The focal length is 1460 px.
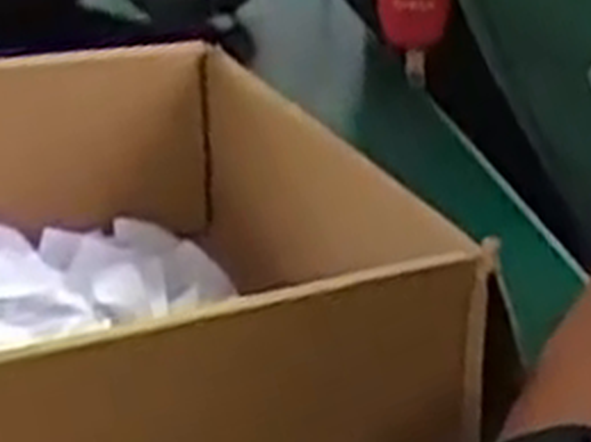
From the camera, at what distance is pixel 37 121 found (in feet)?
1.696

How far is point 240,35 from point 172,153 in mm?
243

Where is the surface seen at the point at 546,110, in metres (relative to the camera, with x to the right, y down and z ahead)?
(0.109, -0.048, 0.630)

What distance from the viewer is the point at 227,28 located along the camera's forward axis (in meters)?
0.779

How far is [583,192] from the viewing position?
24.21 inches

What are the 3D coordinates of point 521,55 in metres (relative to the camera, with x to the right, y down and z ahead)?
(0.100, -0.073, 0.639)

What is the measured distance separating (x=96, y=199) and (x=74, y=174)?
1.9cm

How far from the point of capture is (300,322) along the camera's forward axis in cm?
33.2

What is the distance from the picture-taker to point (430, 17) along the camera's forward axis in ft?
2.385

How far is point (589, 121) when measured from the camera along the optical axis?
0.625 metres

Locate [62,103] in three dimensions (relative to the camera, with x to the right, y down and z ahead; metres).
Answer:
(-0.079, -0.040, 0.513)

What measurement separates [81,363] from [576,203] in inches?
13.64

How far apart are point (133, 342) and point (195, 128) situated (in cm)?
24.1

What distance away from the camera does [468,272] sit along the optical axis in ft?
1.150

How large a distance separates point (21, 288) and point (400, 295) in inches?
5.64

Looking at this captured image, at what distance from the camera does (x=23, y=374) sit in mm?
309

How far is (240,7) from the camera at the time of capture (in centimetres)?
80.4
